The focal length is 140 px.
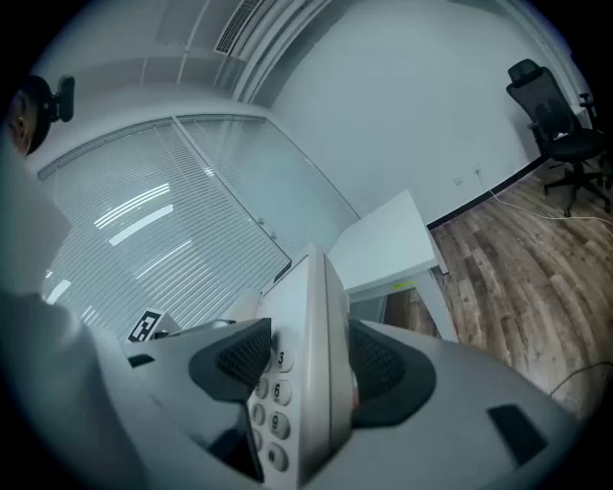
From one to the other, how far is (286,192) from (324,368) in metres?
1.064

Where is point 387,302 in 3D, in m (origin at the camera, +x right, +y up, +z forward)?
(0.773, -0.556, 1.257)

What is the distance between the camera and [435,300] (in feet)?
1.092

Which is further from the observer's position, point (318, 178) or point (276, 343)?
point (318, 178)

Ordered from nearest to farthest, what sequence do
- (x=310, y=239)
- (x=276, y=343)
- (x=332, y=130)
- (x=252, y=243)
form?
(x=276, y=343) < (x=252, y=243) < (x=310, y=239) < (x=332, y=130)

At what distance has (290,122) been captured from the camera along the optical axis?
128.5 centimetres

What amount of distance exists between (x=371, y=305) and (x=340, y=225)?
756 millimetres

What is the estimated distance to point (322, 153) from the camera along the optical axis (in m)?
1.361

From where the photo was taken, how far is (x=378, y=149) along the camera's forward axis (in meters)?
1.138

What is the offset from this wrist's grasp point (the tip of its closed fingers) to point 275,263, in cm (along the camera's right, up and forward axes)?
(-16.5, -4.0, 63.9)

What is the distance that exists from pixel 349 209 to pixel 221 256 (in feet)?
4.205

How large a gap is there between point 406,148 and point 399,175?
263 mm

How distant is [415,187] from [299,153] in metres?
1.225

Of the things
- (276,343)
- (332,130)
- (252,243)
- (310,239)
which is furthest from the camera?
(332,130)

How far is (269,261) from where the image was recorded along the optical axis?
0.733 metres

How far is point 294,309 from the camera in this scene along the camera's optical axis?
113mm

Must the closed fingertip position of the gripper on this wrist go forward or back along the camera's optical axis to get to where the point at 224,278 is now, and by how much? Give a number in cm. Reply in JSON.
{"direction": "forward", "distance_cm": 46.9}

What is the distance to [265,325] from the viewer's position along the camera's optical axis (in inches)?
3.81

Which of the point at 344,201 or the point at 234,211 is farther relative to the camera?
the point at 344,201

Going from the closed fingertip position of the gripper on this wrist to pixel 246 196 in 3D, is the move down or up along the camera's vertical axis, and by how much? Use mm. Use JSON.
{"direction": "up", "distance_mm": 346}

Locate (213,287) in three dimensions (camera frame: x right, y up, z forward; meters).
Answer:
(-0.398, -0.175, 0.532)

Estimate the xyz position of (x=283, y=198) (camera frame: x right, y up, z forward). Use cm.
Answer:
(-16.8, 33.0, 97.0)

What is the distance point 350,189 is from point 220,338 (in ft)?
5.304

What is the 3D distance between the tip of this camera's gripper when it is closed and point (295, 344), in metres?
0.023

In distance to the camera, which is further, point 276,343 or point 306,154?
point 306,154

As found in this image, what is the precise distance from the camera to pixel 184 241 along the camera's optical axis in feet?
1.712

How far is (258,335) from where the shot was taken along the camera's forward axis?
3.43 inches
